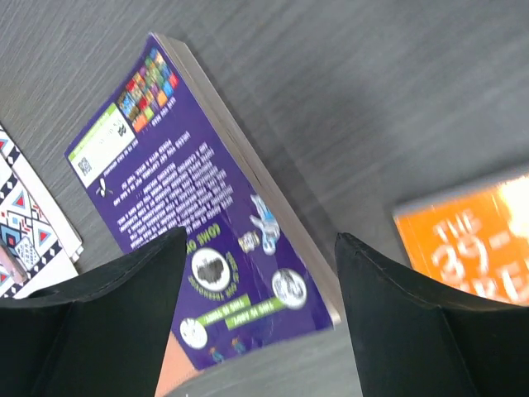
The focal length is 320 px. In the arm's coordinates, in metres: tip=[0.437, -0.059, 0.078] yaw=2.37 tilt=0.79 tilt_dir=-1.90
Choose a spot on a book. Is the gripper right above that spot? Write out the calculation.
Book: pixel (162, 160)
Where the gripper would land: (293, 215)
Gap right in the image ≈ -0.085 m
Gap up in the image ≈ 0.030 m
Image right, in the arm's axes = (cos(yaw), sin(yaw)) = (cos(2.37), sin(2.37)) = (-0.717, 0.697)
Image up, in the arm's axes = (-sin(yaw), cos(yaw)) = (-0.697, -0.717)
Move = gap right * image right + gap up * image up = -0.085 * (-0.717, 0.697) + 0.030 * (-0.697, -0.717) = (0.040, -0.081) m
New position = tip + move = (0.437, -0.059) + (0.040, -0.081) = (0.477, -0.140) m
Distance to move = sqrt(0.040^2 + (-0.081)^2) = 0.090 m
Lined up (within 0.02 m)? 0.090 >= 0.02, so no
